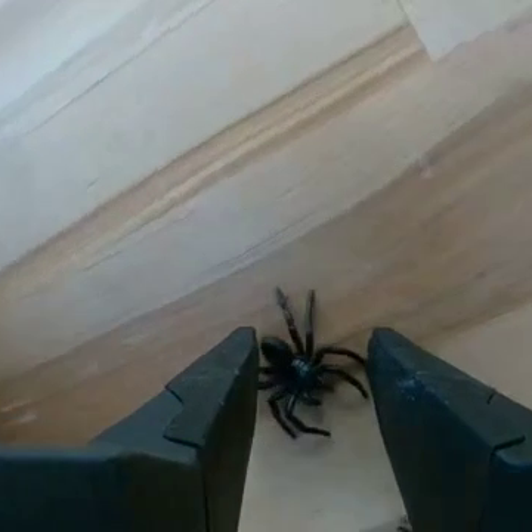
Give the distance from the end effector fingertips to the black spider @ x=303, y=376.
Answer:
0.3 inches
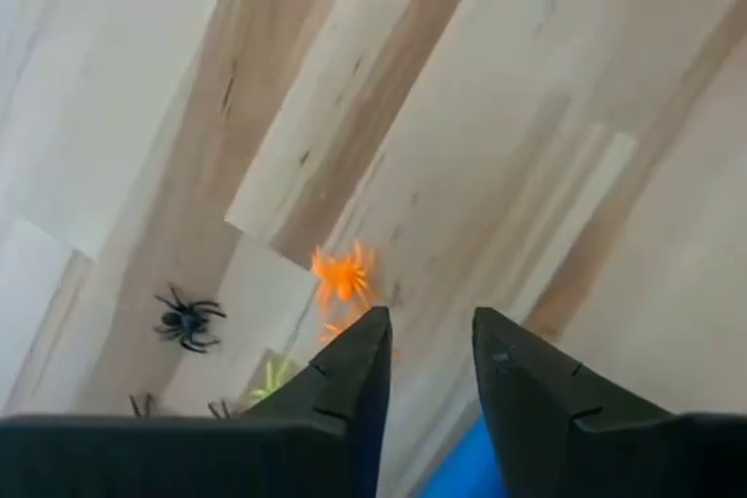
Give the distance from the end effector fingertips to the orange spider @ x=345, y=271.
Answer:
3.4 inches
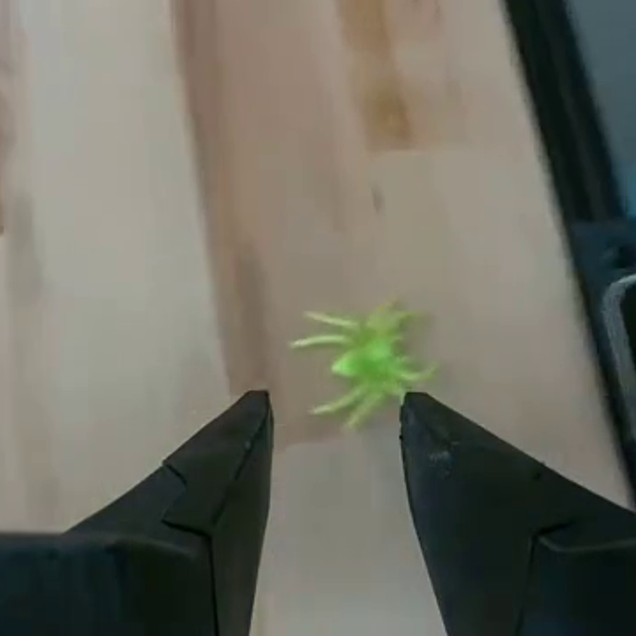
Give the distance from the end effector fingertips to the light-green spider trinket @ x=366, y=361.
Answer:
1.1 inches
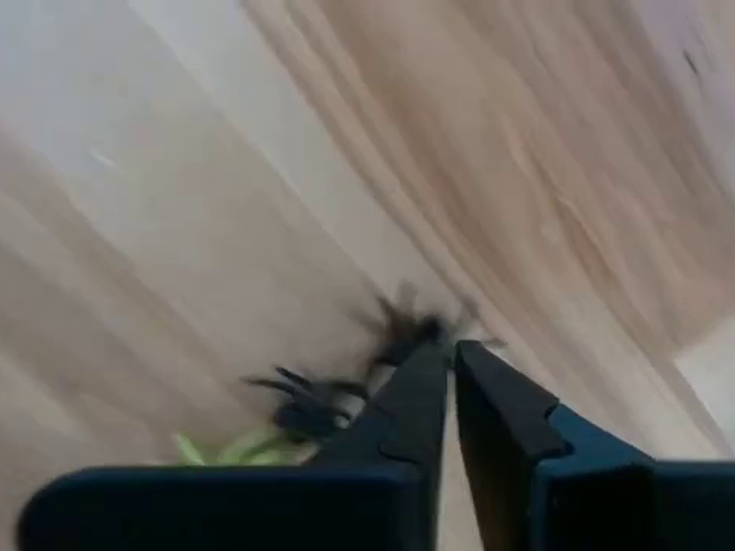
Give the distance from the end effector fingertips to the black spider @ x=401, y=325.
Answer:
0.6 inches
